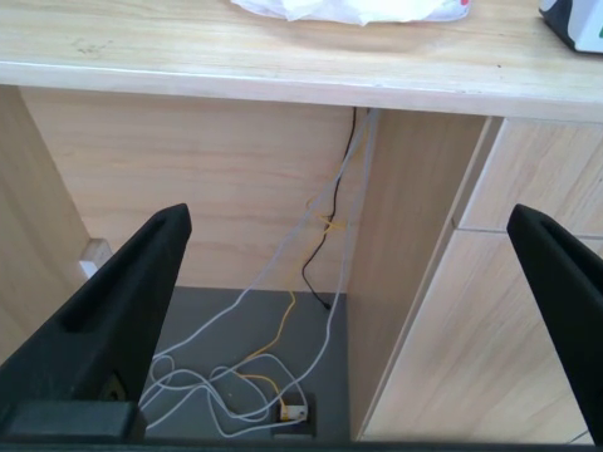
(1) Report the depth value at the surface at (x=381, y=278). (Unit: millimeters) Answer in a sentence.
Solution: The surface at (x=381, y=278) appears at a camera distance of 784 millimeters.
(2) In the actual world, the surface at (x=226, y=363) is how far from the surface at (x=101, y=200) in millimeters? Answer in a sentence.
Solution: The distance separating the surface at (x=226, y=363) and the surface at (x=101, y=200) is roughly 562 millimeters.
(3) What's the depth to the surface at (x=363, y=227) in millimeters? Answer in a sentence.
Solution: In this image, the depth of the surface at (x=363, y=227) is roughly 1012 millimeters.
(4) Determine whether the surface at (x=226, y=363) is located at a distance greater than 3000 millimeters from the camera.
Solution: no
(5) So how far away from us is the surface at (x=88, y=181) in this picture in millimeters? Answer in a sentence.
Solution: The z-distance from the camera to the surface at (x=88, y=181) is 1065 millimeters.
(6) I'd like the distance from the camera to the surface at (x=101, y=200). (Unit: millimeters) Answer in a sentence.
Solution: The depth of the surface at (x=101, y=200) is 1109 millimeters.
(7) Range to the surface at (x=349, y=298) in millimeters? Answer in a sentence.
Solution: Measured from the camera, the surface at (x=349, y=298) is 1237 millimeters away.
